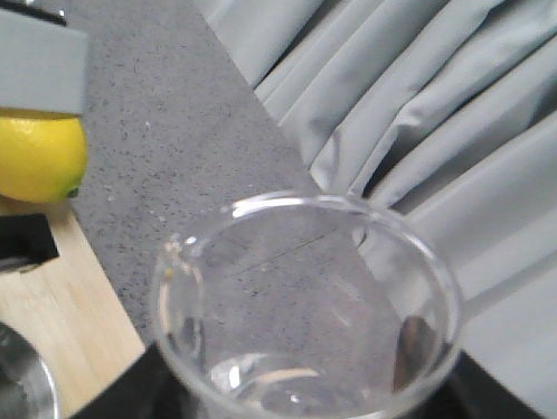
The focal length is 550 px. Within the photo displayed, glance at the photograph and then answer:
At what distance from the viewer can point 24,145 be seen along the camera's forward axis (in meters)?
0.288

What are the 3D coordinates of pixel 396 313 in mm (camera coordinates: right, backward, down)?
(25, -114, 22)

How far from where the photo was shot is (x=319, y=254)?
11.3cm

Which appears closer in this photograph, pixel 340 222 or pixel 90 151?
pixel 340 222

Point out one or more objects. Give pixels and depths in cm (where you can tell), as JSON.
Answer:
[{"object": "clear glass beaker", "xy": [309, 323]}, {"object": "lemon", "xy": [18, 154], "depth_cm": 28.8}]

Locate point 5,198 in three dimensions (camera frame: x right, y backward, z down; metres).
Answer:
(-0.156, -0.325, -0.006)

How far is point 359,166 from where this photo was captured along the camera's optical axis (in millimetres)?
585

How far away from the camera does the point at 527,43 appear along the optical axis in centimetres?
46.7

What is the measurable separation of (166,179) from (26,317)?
0.186 meters

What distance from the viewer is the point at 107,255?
14.64 inches

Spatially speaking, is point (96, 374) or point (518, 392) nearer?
point (96, 374)

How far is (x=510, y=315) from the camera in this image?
0.560 metres

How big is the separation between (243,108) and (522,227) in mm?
323

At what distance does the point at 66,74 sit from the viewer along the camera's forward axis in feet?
0.464

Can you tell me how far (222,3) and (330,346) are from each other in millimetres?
628

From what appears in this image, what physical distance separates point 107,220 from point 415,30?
1.163 ft

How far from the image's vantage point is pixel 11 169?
0.290 m

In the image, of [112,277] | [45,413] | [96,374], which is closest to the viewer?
[45,413]
